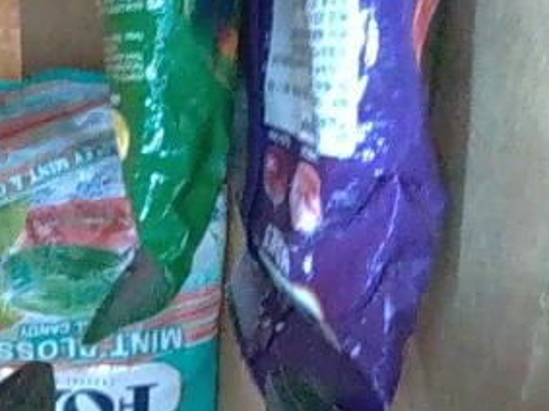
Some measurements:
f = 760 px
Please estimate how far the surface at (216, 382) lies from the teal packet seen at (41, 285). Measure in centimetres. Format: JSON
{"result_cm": 9.3}

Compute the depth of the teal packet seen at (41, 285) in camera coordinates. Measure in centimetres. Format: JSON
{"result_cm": 28.4}

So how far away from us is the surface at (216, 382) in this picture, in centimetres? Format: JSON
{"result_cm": 33.1}

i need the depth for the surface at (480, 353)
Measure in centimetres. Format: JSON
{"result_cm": 12.6}

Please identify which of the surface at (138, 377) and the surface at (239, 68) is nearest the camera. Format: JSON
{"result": "surface at (239, 68)"}

